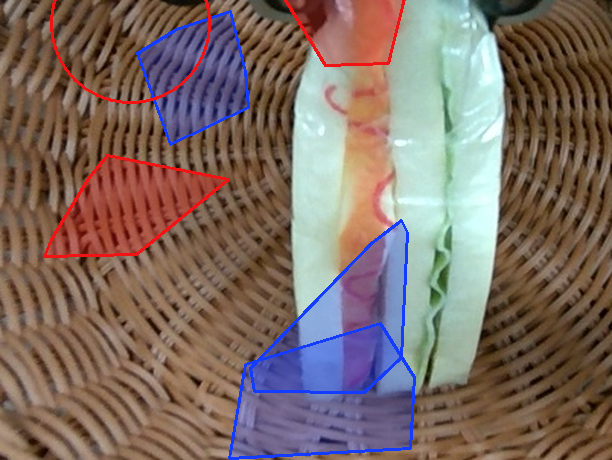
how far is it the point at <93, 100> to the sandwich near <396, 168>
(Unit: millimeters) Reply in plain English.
Around 141 mm, point to point.
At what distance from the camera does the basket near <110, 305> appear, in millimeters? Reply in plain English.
Maybe 201 mm.
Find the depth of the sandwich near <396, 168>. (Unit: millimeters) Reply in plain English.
It's about 132 mm away.
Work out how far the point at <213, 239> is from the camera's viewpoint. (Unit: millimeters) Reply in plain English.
204 mm.
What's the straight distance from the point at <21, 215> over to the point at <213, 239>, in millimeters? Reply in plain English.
61 mm or so.
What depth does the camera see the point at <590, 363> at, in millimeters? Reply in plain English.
Its depth is about 180 mm.
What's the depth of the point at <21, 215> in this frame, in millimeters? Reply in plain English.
Approximately 196 mm.
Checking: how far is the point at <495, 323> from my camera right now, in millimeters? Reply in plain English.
Close to 186 mm.
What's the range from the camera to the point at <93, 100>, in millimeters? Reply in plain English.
The point at <93, 100> sits about 227 mm away.
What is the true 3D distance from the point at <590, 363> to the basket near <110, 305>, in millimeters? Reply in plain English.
I'd say 157 mm.
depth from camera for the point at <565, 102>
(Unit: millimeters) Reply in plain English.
It's 205 mm away.
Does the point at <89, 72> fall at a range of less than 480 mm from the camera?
yes
